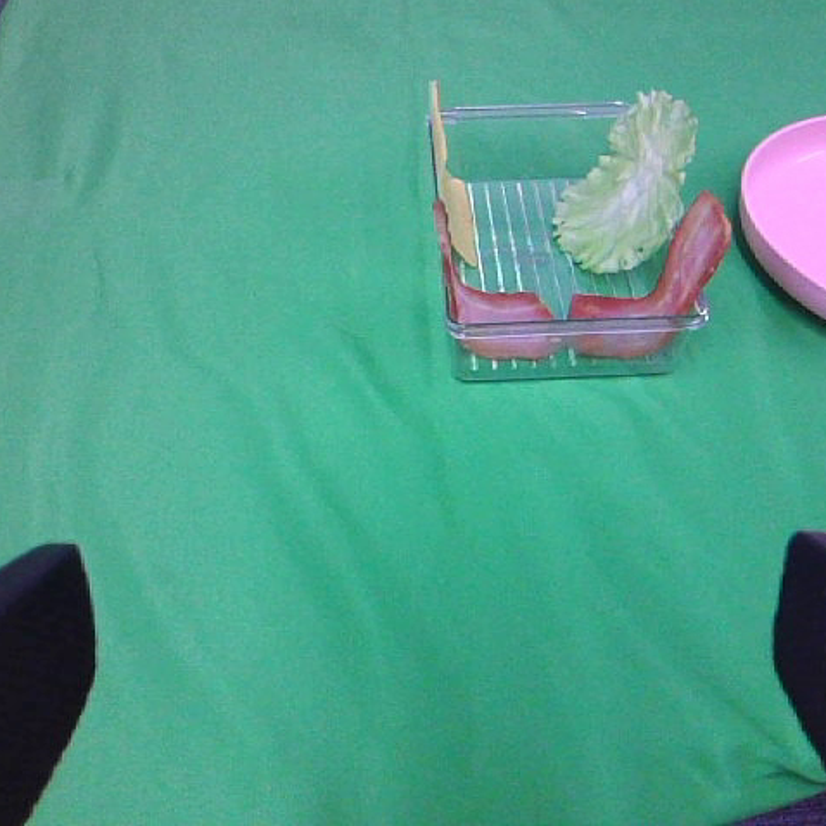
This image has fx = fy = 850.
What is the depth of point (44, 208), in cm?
54.8
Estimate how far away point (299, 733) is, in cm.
34.4
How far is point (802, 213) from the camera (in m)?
0.55
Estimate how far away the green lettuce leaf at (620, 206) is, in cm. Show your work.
Actual span: about 10.4 cm
Endpoints: (579, 263), (691, 112)
Span in pixels = sqrt((691 - 579)^2 + (263 - 112)^2) = 188 px
Depth = focal length * actual span / span in pixels = 850 * 10.4 / 188 = 47.0 cm
